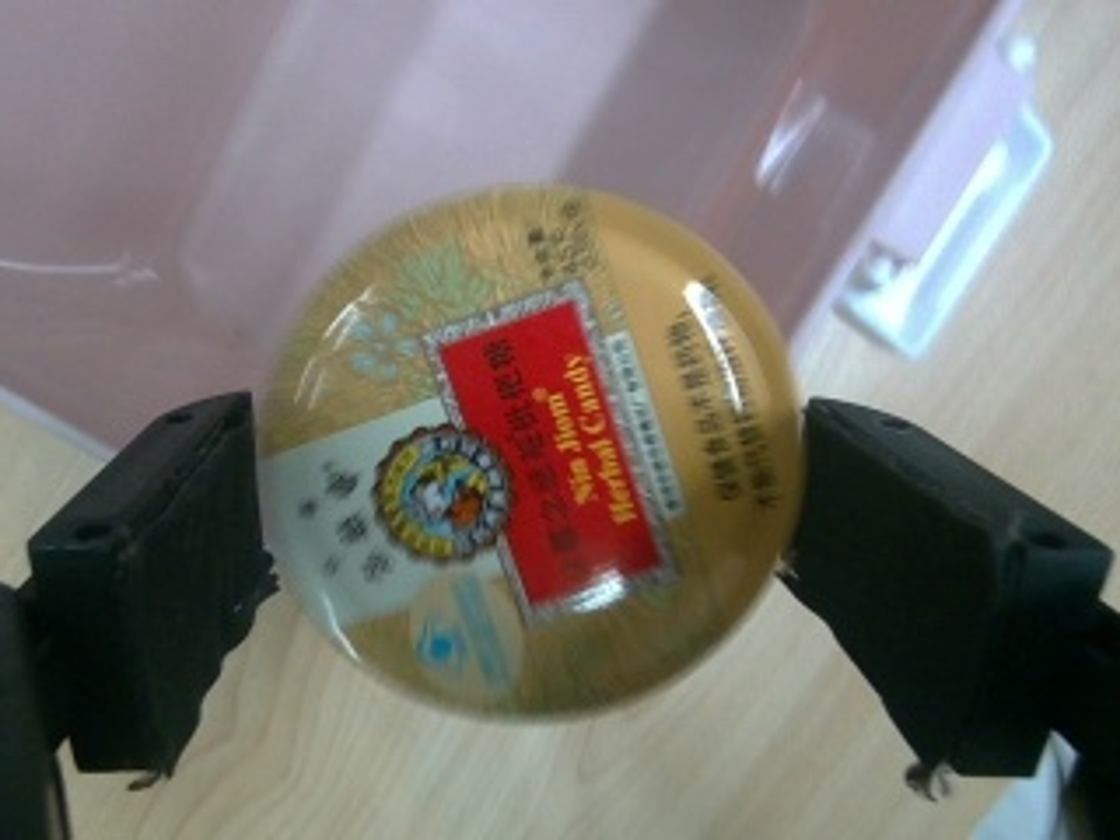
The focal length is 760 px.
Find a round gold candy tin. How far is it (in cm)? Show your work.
Location: (530, 432)
Opposite edges: (260, 451), (799, 451)
Apparent size = 799 − 260 = 539 px
True size ≈ 6.6 cm
Distance = focal length × true size ÷ apparent size = 760 × 6.6 ÷ 539 = 9.3 cm
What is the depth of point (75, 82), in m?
0.166
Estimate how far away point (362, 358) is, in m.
0.092
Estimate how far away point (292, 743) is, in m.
0.276
